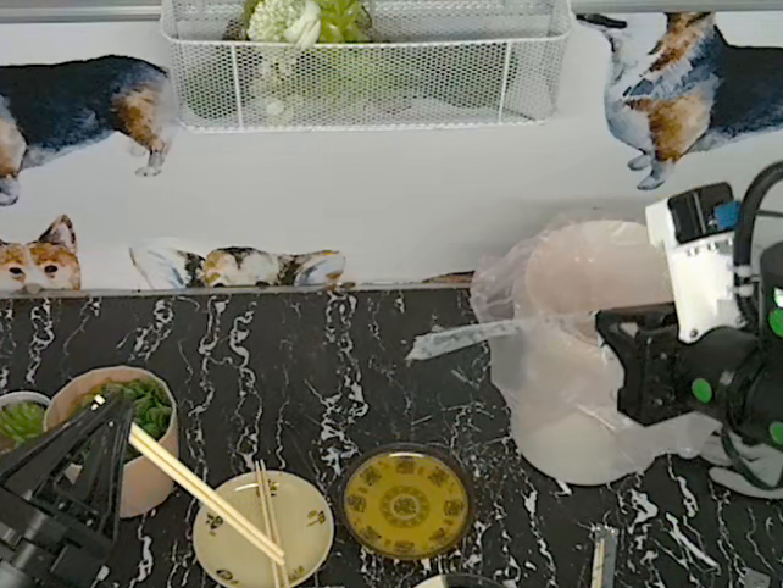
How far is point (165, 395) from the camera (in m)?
0.98
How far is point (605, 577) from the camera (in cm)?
96.6
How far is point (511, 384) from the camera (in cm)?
93.0
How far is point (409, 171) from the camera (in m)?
1.16
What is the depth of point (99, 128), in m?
1.10
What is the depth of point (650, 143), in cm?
113.0
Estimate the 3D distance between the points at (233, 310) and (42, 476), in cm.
78.0
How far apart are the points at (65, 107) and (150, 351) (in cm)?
31.4
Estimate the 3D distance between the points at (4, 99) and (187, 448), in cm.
45.9
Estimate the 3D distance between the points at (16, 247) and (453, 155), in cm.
59.7
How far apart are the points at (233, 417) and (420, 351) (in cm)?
53.3
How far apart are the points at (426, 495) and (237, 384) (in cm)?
28.2
